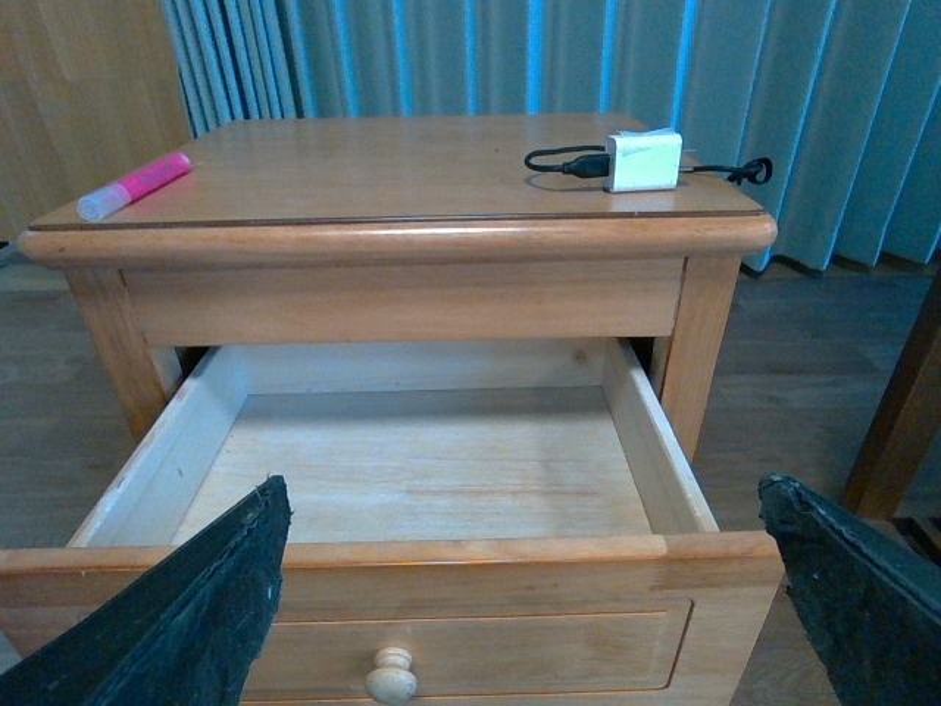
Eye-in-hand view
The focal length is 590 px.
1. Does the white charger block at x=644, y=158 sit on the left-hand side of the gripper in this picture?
no
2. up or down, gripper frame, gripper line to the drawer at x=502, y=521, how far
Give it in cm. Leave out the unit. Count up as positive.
-24.2
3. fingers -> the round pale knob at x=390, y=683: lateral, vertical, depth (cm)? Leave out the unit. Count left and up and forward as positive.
[4.7, -20.1, 8.6]
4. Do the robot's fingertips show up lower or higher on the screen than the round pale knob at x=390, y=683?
higher
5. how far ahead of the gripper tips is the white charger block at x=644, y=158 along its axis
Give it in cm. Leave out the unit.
34.2
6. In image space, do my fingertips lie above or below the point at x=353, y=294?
below
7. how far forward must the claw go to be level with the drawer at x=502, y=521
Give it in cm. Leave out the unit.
23.1
